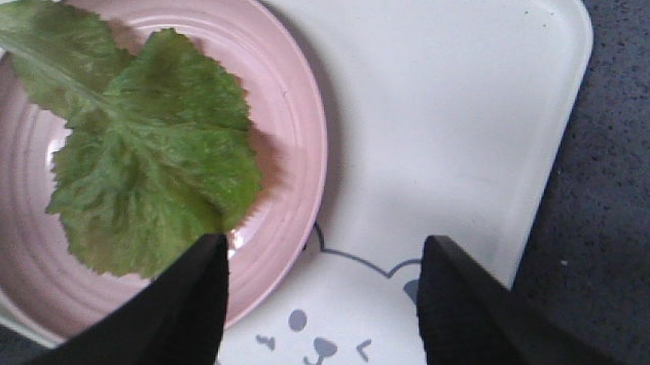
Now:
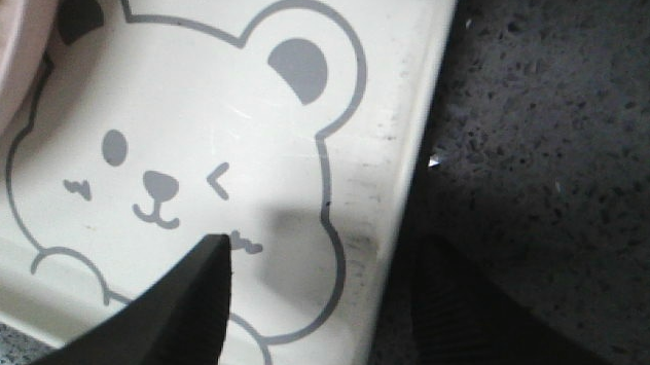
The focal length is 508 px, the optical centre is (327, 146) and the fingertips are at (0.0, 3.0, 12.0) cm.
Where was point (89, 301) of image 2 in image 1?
out of view
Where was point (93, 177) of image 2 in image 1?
[278, 336]
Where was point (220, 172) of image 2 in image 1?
[366, 344]
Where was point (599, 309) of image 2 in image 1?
out of view
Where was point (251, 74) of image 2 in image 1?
[392, 293]
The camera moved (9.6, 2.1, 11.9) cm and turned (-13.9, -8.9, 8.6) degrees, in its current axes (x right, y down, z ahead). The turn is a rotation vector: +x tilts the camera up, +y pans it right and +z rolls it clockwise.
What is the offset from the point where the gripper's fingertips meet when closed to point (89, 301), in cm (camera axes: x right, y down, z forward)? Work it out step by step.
In image 1: out of view, so can't triangulate
Depth by eye ≈ 15.7 cm
Right of the camera = (x − centre x) × depth ÷ focal length = (89 − 327) × 15.7 ÷ 508 = -7.4 cm
Down from the camera = (y − centre y) × depth ÷ focal length = (301 − 146) × 15.7 ÷ 508 = 4.8 cm
Offset = (right, down, depth) − fingertips = (-7.4, 4.8, 15.7) − (0.0, 3.0, 12.0) = (-7.4, 1.8, 3.7) cm
Would the fingertips close on that exact spot? no
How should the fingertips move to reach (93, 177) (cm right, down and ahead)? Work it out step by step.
In image 1: (278, 336)
Lens distortion: small
Corrected for the turn = (278, 336) rotated by (13.9, 8.9, -8.6) degrees = (376, 204)
Parallax in x = 376 − 93 = 283 px
Pixels from centre = 376 − 327 = 49 px
Depth = (focal length × move right − pixels from centre × move ahead) ÷ parallax = (508 × 9.6 − 49 × 11.9) ÷ 283 = (4876.8 − 583.1) ÷ 283 = 4293.7 ÷ 283 = 15.2 cm
Right of the camera = (x − centre x) × depth ÷ focal length = (93 − 327) × 15.2 ÷ 508 = -7.0 cm
Down from the camera = (y − centre y) × depth ÷ focal length = (177 − 146) × 15.2 ÷ 508 = 0.9 cm
Offset = (right, down, depth) − fingertips = (-7.0, 0.9, 15.2) − (0.0, 3.0, 12.0) = (-7.0, -2.1, 3.2) cm
Would the fingertips close on that exact spot? no
